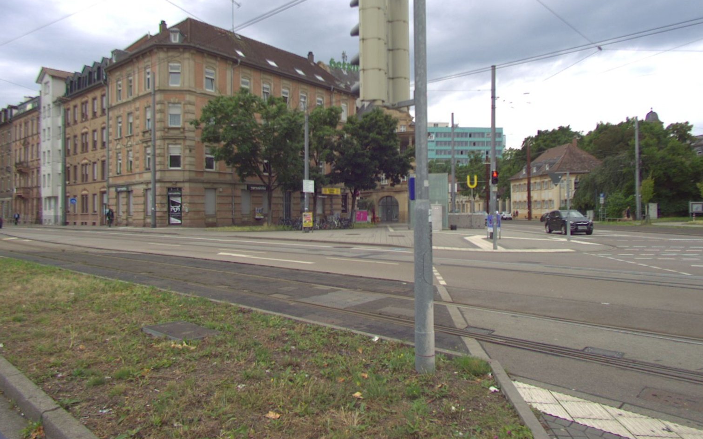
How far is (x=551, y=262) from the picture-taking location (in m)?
13.0

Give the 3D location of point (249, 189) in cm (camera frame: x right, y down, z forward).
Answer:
(-983, -283, 4456)

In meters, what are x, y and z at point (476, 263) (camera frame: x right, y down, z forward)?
(3.43, 1.19, 12.86)

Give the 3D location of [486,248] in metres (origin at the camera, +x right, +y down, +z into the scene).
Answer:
(5.40, 1.14, 18.61)

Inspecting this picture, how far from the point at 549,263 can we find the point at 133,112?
40.9 metres

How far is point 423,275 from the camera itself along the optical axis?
34.1 ft

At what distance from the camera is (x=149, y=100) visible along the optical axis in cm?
4032

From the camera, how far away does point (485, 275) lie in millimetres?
10219

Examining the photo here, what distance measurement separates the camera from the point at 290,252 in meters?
17.0

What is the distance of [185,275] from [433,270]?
5828mm

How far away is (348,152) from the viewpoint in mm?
42386

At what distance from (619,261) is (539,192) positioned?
71164mm

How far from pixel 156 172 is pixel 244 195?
8.31 metres

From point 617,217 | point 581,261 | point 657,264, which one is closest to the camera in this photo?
point 657,264

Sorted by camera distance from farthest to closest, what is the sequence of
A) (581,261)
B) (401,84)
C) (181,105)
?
(181,105) → (581,261) → (401,84)

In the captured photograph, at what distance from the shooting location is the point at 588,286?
352 inches

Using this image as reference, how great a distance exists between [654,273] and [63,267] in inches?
588

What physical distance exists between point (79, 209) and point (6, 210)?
28086 mm

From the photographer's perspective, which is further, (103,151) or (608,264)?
(103,151)

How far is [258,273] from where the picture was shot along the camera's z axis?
11.0m

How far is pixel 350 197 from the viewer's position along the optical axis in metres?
56.5

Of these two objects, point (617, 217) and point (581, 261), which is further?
point (617, 217)

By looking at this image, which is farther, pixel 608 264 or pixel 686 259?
pixel 686 259
